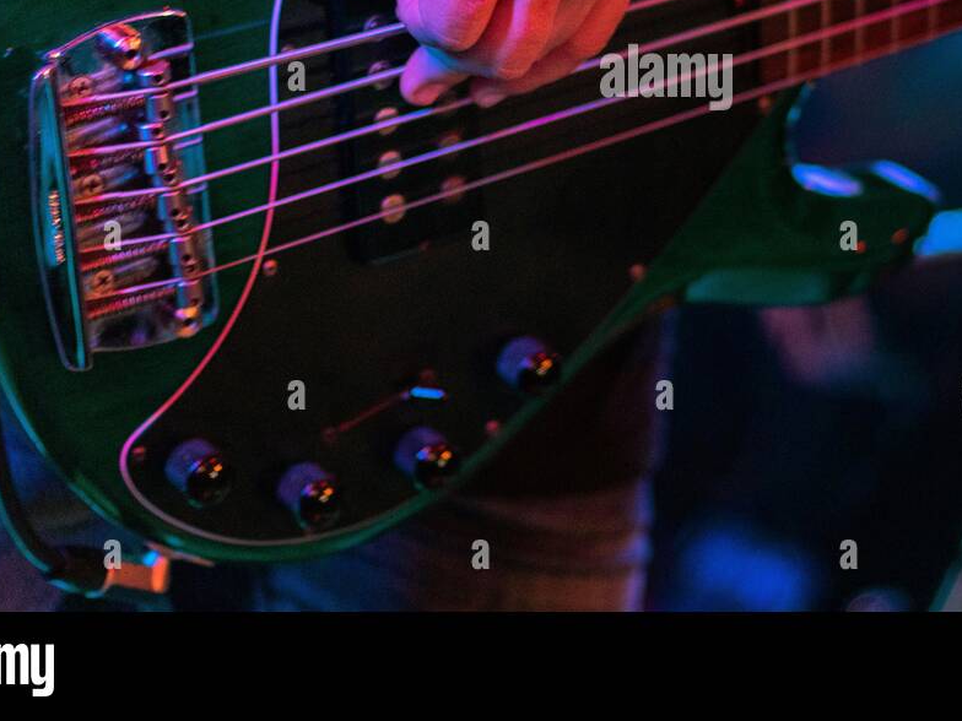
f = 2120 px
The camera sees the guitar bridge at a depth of 0.617 m.
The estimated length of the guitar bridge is 0.095 m.
